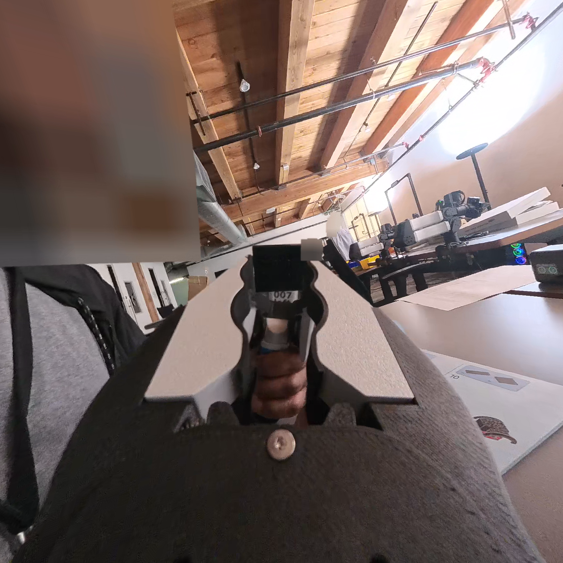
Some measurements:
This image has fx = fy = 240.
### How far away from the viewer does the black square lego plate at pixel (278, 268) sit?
152 mm.

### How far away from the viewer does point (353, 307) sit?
95 mm.

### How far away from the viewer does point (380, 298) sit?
4244 mm.

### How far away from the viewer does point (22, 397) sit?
177 mm.

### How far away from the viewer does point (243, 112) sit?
3526 mm.

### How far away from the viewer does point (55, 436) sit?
191 mm.

